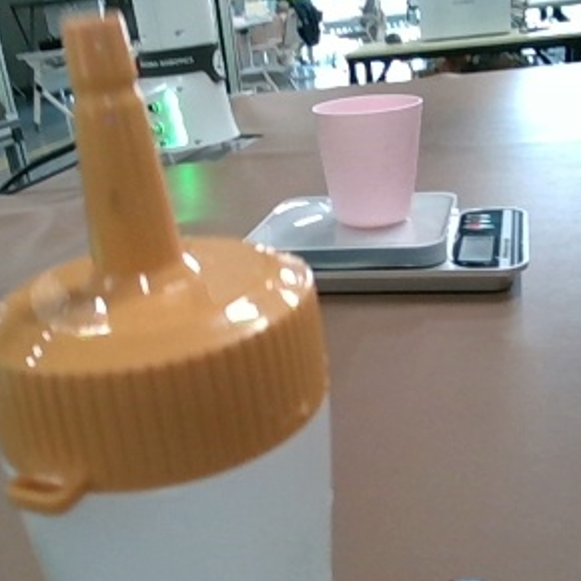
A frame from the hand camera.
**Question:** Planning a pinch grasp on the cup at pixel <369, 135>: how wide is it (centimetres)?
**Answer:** Approximately 6.4 centimetres.

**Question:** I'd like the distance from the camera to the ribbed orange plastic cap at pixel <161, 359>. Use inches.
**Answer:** Approximately 3.8 inches.

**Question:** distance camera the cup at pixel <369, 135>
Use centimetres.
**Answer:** Approximately 51.5 centimetres.

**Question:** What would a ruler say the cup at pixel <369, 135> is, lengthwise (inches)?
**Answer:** Approximately 3.9 inches.

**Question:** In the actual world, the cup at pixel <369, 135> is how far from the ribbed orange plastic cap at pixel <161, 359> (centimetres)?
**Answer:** Approximately 44.3 centimetres.

